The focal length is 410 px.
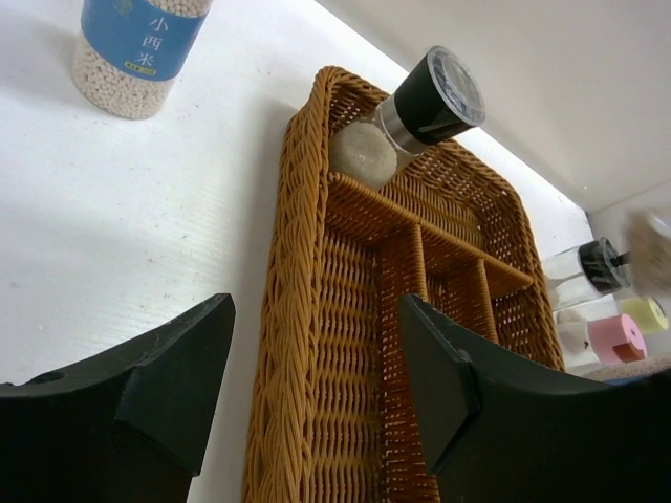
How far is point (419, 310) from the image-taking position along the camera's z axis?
0.12m

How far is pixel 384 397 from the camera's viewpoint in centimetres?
29.8

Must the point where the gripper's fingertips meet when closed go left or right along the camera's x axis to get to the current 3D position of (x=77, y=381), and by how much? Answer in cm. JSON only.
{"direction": "left", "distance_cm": 3.9}

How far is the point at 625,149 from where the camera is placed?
0.71 m

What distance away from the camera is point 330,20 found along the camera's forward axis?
0.49 meters

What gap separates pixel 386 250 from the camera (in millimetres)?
345

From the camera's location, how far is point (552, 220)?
27.09 inches

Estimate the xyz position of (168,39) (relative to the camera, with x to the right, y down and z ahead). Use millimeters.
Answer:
(-88, -121, 224)

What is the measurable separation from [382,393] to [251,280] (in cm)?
12.6

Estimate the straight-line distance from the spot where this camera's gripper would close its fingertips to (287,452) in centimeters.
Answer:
8.5

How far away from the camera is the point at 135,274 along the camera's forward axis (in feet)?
0.78

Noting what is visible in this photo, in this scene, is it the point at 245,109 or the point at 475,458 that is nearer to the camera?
the point at 475,458

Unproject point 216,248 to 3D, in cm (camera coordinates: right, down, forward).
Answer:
(-7.5, -0.6, 27.7)

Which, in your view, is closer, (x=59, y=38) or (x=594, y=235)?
(x=59, y=38)

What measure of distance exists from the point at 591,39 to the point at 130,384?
0.69 metres

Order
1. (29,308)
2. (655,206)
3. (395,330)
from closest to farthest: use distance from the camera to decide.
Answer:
(29,308) → (395,330) → (655,206)

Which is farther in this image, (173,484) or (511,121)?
(511,121)

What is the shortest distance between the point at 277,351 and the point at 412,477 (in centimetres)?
12.1

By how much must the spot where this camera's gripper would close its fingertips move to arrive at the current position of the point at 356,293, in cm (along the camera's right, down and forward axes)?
(2.8, 1.3, 18.0)

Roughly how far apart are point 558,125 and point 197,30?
0.65 m

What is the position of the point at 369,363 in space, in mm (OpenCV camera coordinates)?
(32, 80, 309)

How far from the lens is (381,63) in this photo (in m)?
0.53

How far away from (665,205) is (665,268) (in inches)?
27.16

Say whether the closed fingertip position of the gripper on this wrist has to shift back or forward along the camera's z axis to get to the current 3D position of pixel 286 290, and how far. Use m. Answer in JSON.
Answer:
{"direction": "forward", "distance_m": 0.109}

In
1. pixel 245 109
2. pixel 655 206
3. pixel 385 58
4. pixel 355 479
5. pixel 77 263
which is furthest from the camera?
pixel 655 206

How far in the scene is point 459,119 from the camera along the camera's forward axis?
0.27 m

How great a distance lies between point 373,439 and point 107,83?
0.29 m
